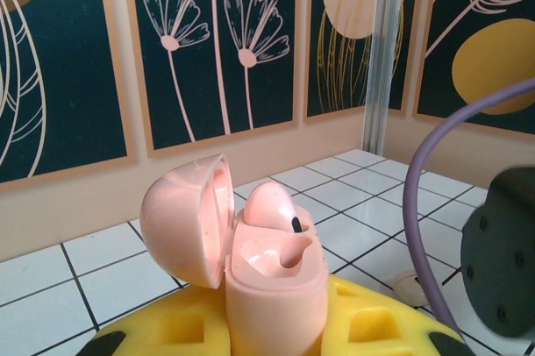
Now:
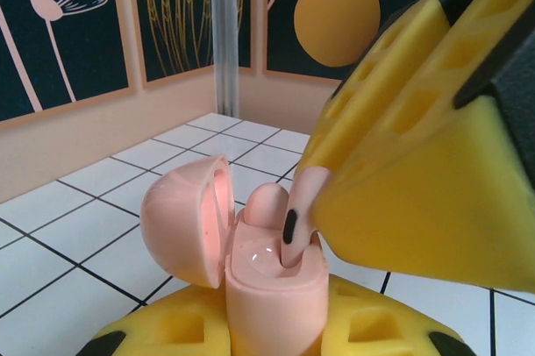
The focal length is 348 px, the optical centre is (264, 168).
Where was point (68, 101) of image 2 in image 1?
[248, 128]
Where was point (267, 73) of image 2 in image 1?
[416, 116]
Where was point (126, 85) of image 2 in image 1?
[291, 119]
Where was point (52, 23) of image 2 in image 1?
[248, 69]
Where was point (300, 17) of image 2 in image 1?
[459, 64]
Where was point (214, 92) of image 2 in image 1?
[362, 130]
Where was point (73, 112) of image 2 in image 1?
[249, 137]
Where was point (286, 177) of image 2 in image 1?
[429, 217]
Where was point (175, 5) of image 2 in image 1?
[339, 54]
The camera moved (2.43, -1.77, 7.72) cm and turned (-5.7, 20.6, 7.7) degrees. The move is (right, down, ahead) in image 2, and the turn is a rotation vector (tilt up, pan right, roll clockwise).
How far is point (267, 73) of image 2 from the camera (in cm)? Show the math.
Same point in image 1: (416, 116)
Lens distortion: small
Without the rotation = (416, 116) rotated by (5.7, -20.6, -7.7) degrees = (274, 75)
Shift in x = 274 − 267 = 7 px, too small to triangulate
Depth by eye ≈ 80.5 cm
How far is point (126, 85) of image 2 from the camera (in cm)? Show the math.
Same point in image 1: (291, 119)
Lens distortion: small
Without the rotation = (291, 119) rotated by (5.7, -20.6, -7.7) degrees = (153, 85)
Shift in x = 153 − 126 = 27 px
Pixels from centre = 153 − 264 = -111 px
Depth = (focal length × move right − pixels from centre × move ahead) / shift = (348 × 2.43 − (-111) × 7.72) / 27 = (845.64 − (-856.92)) / 27 = 1702.56 / 27 = 63.1 cm
